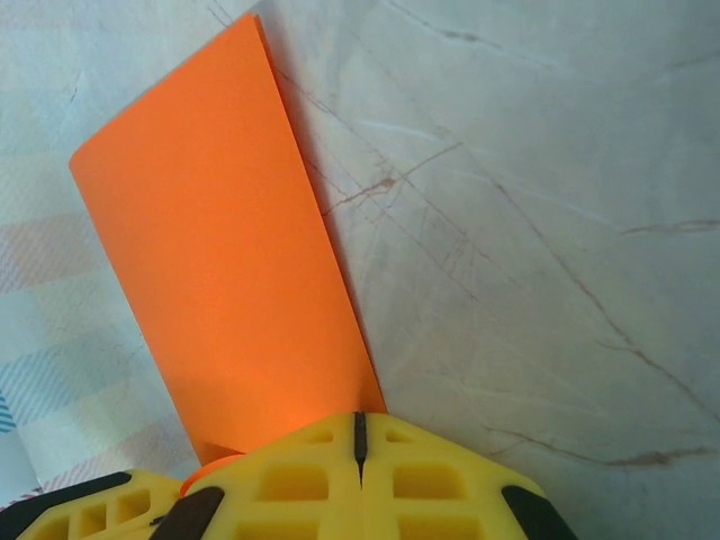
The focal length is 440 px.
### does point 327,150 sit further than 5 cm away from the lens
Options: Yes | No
Yes

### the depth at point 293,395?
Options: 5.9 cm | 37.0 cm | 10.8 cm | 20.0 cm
10.8 cm

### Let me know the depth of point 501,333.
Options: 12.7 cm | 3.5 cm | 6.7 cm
6.7 cm

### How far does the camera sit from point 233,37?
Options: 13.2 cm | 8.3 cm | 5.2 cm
8.3 cm

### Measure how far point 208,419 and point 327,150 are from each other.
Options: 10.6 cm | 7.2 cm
10.6 cm

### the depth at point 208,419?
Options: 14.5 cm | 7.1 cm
14.5 cm

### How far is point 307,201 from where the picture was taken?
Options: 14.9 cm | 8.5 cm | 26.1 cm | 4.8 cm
8.5 cm

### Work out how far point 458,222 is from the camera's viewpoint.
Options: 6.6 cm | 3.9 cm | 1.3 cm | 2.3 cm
6.6 cm

